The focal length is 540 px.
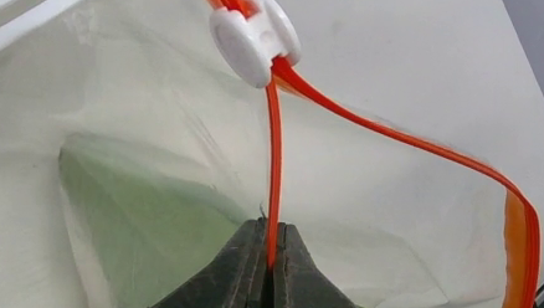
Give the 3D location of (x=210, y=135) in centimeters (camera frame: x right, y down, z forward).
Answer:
(-4.7, -1.3, 41.6)

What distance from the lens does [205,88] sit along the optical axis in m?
0.426

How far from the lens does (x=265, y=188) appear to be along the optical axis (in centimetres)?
43.1

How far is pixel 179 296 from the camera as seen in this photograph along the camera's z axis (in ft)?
0.301

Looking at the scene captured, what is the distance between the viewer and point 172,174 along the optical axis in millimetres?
382

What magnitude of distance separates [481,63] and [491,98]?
0.046 meters

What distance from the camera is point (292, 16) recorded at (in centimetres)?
50.3

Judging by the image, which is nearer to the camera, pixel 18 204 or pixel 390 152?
pixel 18 204

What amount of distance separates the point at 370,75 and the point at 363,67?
0.011m

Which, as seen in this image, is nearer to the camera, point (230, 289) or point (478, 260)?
point (230, 289)

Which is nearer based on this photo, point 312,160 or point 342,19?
point 312,160

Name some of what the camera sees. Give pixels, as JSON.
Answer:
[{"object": "white slider", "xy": [252, 35]}]

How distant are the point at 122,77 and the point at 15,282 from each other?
0.156m

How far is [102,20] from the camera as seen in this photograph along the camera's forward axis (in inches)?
15.62

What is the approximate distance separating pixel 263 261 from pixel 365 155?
1.315 feet

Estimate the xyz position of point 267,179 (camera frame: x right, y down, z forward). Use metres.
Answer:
(-0.003, 0.021, 0.432)

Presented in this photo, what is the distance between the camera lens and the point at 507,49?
2.305 feet

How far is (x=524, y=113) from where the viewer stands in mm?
685
